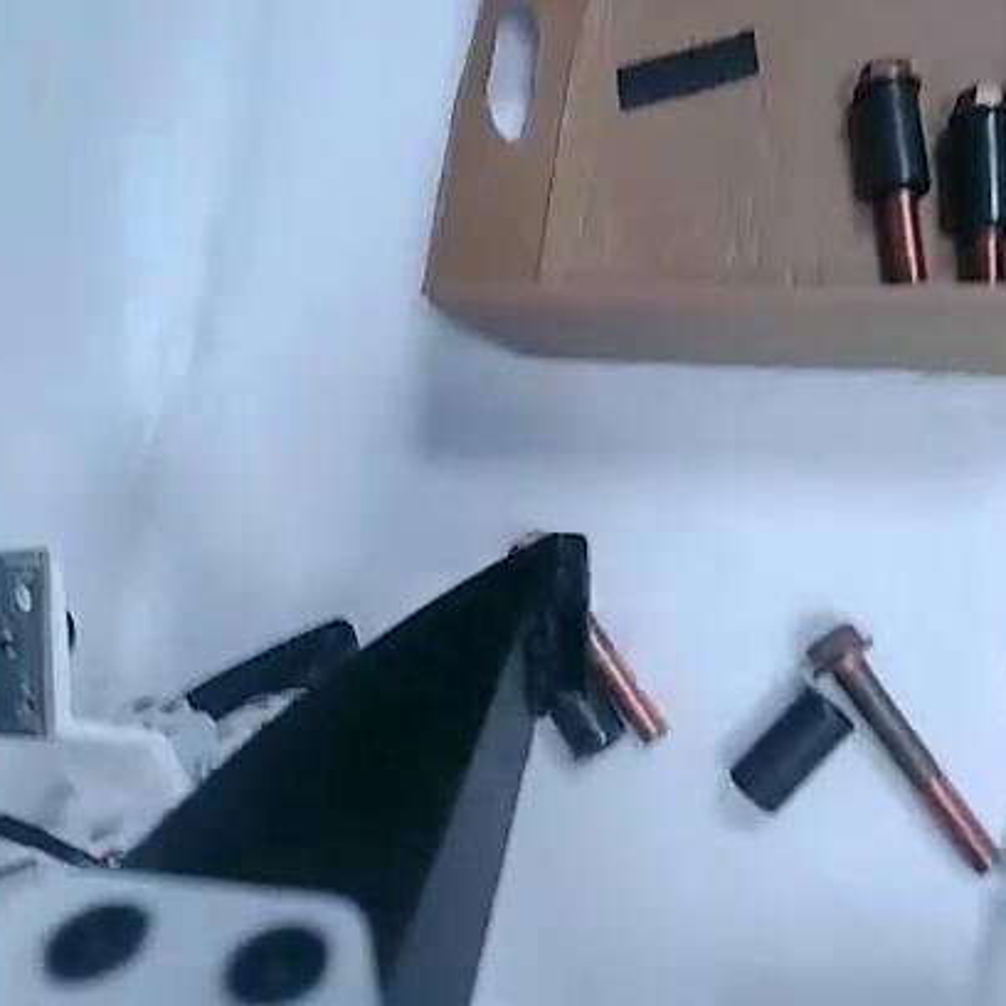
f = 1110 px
> What is the longest measurement of the sleeve?
36 mm
> The sleeve: how wide?
16 mm
> Please compute the straight-line distance between the sleeve at pixel (x=780, y=755) and the bolt at pixel (x=903, y=755).
33 mm
